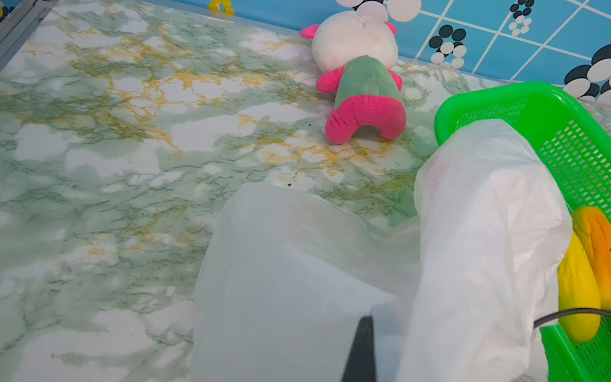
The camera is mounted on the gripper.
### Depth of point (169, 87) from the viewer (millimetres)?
around 453 mm

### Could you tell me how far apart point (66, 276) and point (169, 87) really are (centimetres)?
around 21.4 cm

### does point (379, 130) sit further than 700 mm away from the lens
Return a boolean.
false

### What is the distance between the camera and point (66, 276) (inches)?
around 13.9 in

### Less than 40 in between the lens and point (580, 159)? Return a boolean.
true

